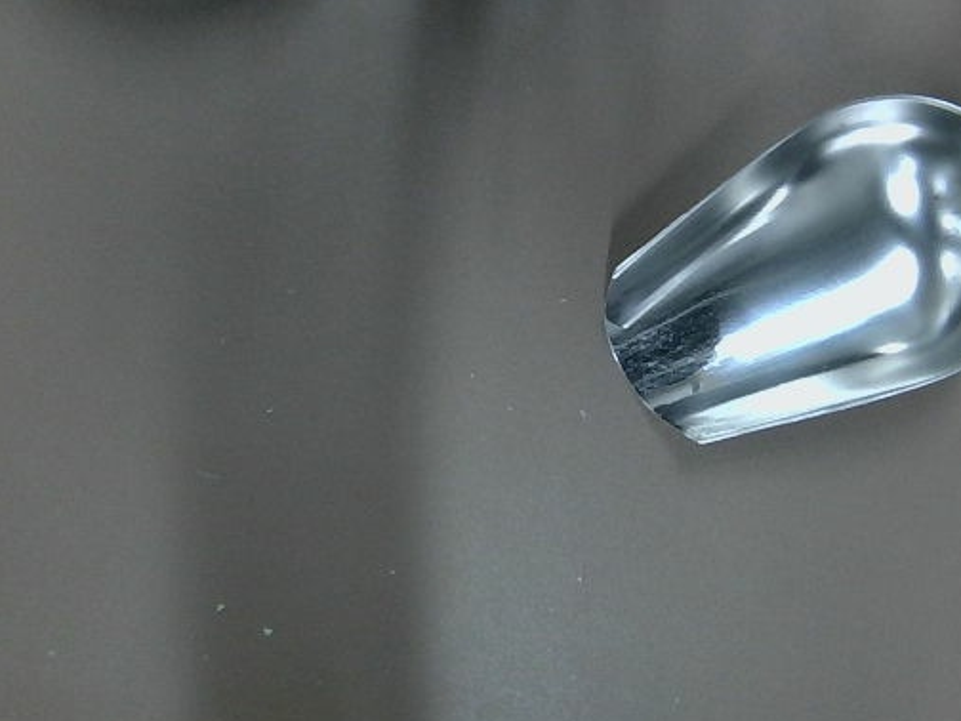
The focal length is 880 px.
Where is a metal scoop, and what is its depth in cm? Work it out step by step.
Position in the image: (866, 258)
Endpoints: (874, 100), (958, 370)
Size in the image = √((958 − 874)² + (370 − 100)²) = 283 px
Physical size ≈ 9.8 cm
Depth = focal length × physical size / size in the image = 880 × 9.8 / 283 = 30.5 cm
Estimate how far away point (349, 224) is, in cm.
32.0
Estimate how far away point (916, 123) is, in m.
0.301
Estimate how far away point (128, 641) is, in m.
0.326
